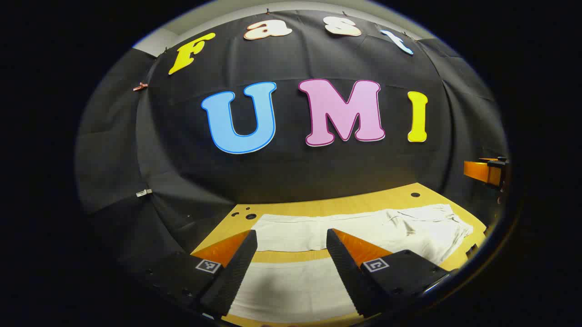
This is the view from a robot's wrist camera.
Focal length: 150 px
Compute the depth of the spot at pixel (252, 66) in camera coordinates. In metres, please. Digits only.
0.438

Guess how far the spot at pixel (215, 230) is from the lens. In metres, please. Digits only.
0.528

distance from camera to the spot at pixel (382, 72)? In metres, please. Digits only.
0.402

What's the range from the camera to the spot at pixel (353, 254)? In metres, please. Digits only.
0.090

What is the depth value of the spot at pixel (278, 234)? In metres, please. Digits only.
0.487

How far is the spot at pixel (353, 254) from the spot at pixel (252, 66)? In metres, please. Digits only.
0.673

Along the viewing direction, how far away is the spot at pixel (290, 77)? In metres, please. Digits only.
0.458

the spot at pixel (276, 90) further than 0.78 m from cam
Answer yes or no.
no

